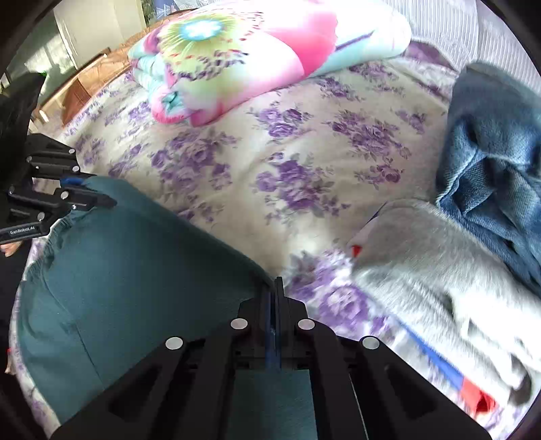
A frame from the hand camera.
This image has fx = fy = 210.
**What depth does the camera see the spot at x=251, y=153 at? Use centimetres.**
approximately 16.0cm

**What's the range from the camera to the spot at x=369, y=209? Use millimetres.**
approximately 135mm

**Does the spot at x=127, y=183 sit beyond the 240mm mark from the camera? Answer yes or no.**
no

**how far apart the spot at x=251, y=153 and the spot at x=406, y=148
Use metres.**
approximately 0.147m

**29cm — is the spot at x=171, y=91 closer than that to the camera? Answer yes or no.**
yes

